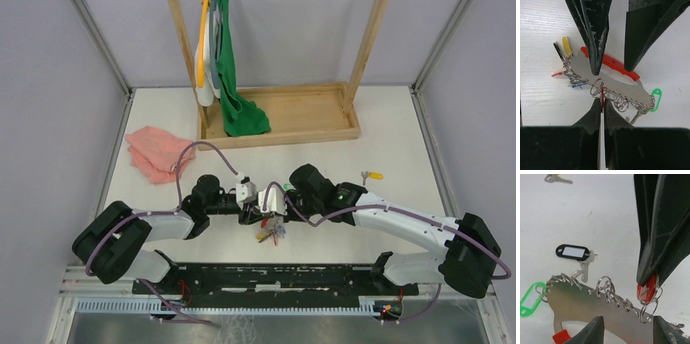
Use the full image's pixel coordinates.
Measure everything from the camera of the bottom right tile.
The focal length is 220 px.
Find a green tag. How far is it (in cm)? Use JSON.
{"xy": [532, 301], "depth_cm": 26.4}
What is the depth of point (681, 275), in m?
0.291
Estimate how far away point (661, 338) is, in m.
0.108
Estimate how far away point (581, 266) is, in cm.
29.3
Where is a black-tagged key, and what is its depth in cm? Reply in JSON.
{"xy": [574, 251], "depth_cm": 30.2}
